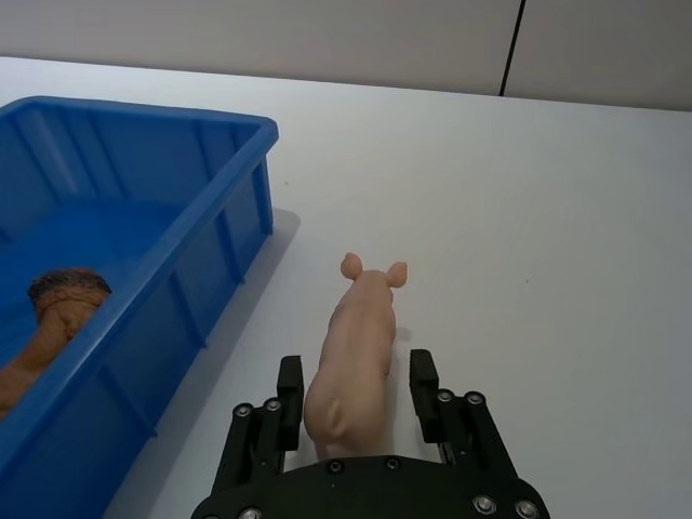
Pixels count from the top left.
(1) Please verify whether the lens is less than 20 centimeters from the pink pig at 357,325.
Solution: Yes.
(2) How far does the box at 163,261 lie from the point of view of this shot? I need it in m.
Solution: 0.163 meters.
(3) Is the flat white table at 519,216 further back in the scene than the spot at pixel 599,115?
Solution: No.
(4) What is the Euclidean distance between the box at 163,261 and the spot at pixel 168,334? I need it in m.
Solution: 0.036 meters.
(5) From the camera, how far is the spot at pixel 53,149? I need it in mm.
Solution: 286 millimeters.
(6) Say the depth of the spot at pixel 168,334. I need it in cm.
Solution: 18.0 centimeters.
